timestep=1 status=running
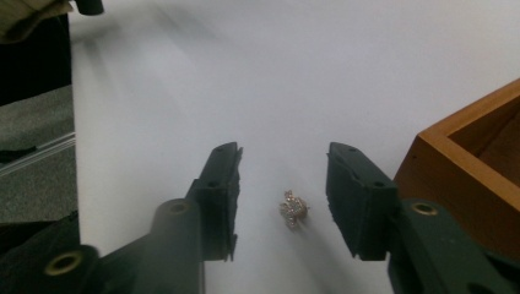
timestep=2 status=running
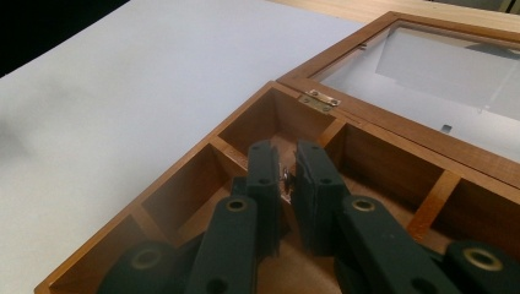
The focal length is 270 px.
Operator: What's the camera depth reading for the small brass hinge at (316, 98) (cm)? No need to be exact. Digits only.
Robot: 18
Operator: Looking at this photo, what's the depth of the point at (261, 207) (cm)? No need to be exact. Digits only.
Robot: 8
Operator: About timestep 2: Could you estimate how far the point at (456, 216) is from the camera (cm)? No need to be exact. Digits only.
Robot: 15
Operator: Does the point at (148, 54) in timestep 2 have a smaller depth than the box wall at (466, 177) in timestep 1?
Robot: no
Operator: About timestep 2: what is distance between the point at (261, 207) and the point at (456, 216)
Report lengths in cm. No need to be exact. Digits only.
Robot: 13
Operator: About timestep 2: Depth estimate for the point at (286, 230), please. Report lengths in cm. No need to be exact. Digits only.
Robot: 18
